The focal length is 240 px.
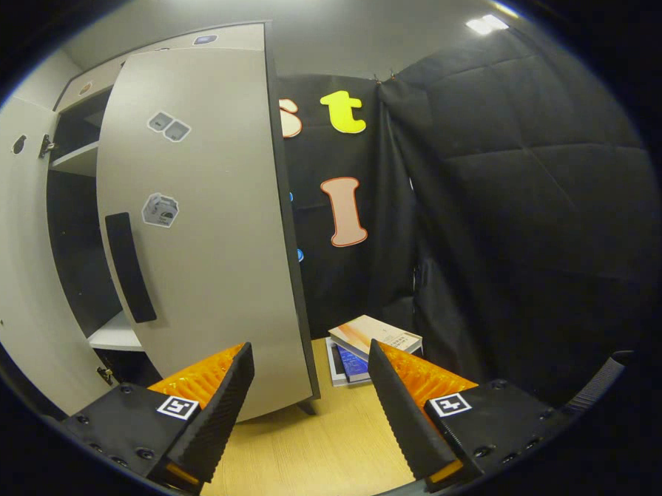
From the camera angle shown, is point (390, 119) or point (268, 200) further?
point (390, 119)

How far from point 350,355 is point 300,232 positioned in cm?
50.3

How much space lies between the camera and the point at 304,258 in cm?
85.1

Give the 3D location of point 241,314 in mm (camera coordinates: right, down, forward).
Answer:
(-130, 112, 314)

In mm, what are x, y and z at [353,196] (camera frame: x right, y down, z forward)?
(94, -235, 918)

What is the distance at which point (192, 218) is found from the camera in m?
0.26

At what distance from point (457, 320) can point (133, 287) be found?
1041mm

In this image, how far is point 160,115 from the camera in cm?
20.6

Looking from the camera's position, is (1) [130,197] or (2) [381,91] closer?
(1) [130,197]

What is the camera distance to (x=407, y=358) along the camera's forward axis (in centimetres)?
11.3

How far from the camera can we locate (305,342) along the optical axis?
0.37m

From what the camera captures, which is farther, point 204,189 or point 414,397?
point 204,189

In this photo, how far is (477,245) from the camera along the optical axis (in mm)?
695

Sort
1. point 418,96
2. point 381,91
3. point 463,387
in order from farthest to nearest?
point 381,91
point 418,96
point 463,387

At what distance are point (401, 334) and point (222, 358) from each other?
657 millimetres

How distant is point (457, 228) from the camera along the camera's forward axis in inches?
30.17

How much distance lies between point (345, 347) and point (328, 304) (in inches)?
10.49

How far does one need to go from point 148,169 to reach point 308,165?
26.59 inches

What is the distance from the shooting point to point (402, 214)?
0.96m

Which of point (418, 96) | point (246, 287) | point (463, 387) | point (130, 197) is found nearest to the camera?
point (463, 387)

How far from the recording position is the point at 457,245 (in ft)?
2.57

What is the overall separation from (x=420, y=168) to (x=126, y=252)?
968 mm

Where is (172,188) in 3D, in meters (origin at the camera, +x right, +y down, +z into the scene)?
(-0.201, -0.088, 0.242)
